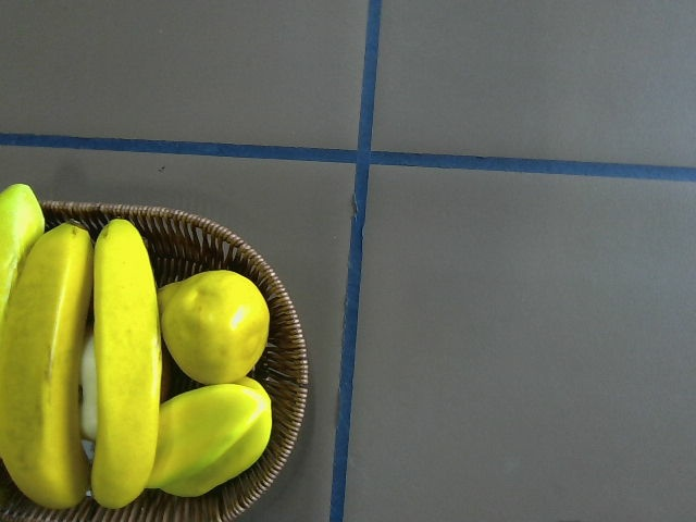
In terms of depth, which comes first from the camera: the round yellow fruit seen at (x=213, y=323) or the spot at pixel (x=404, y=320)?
The round yellow fruit seen at (x=213, y=323).
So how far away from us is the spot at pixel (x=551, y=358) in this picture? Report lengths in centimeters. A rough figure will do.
~37 centimeters.
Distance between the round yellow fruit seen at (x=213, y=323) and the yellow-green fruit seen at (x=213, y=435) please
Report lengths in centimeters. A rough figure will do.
~7 centimeters.
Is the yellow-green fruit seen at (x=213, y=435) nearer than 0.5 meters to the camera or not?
Yes.
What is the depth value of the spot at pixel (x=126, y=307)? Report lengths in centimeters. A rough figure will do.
~31 centimeters.
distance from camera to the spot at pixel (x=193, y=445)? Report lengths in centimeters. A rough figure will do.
~31 centimeters.
